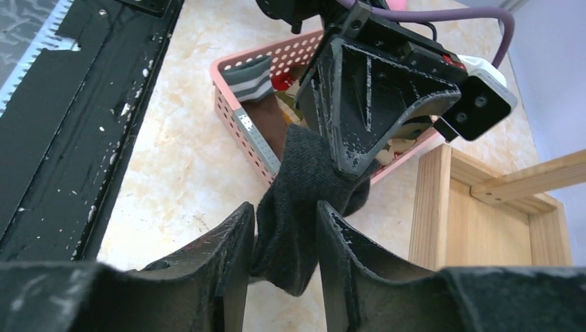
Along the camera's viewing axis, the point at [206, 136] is 15.0 inches out.
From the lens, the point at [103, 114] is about 13.6 inches away.
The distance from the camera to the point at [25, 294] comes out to 1.2 inches.
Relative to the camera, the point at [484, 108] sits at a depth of 8.8 inches.
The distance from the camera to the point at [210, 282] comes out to 2.7 inches.
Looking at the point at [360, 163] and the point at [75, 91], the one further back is the point at [75, 91].
